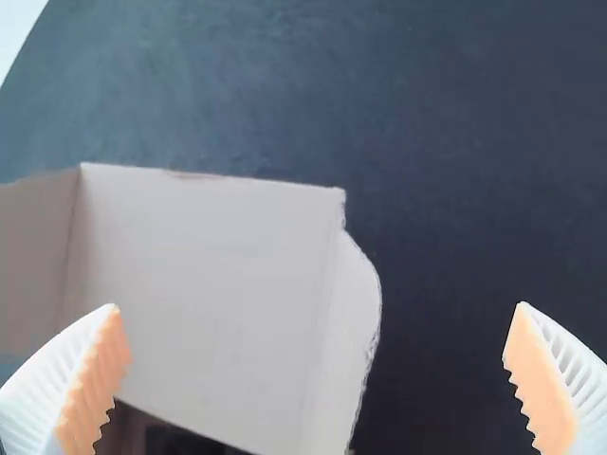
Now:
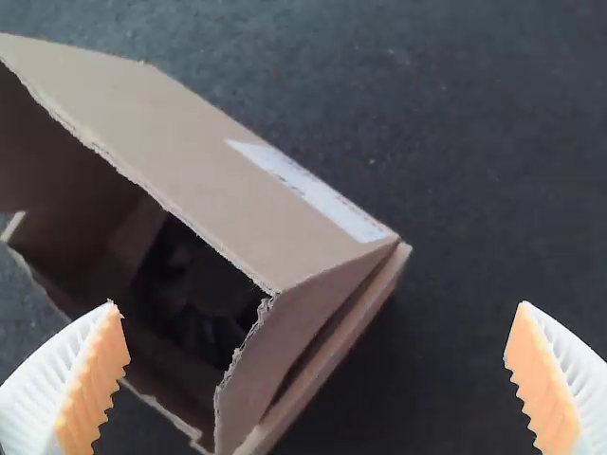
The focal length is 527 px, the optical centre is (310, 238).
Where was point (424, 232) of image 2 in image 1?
[367, 404]
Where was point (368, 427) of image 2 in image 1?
out of view
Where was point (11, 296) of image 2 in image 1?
out of view
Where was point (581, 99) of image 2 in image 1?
[502, 168]
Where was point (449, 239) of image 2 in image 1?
[392, 402]
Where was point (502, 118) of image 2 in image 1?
[415, 245]
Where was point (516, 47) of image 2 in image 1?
[411, 142]
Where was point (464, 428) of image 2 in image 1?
out of view
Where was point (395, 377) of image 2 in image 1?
out of view
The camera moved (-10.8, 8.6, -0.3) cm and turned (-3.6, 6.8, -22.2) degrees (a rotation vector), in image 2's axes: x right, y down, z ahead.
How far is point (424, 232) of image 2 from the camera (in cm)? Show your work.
In image 1: (367, 404)
Lens distortion: too large to triangulate
Depth by eye ≈ 31.6 cm
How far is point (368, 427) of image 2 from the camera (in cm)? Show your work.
In image 1: out of view, so can't triangulate
Depth by eye ≈ 28.3 cm
